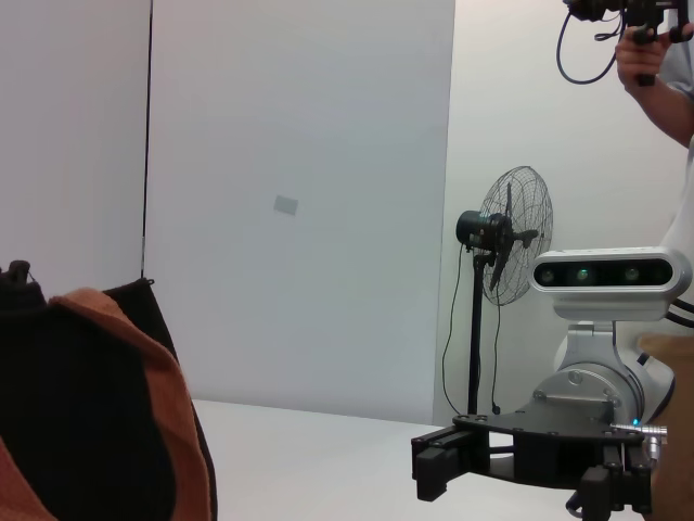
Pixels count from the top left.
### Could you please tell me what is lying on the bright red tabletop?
The tabletop is white, not red.

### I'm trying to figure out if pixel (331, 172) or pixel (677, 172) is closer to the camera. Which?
pixel (331, 172)

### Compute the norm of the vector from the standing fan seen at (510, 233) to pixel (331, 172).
about 183.6 centimetres

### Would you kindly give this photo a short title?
Robot Arm at a White Table

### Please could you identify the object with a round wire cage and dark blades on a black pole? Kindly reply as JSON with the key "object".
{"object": "fan"}

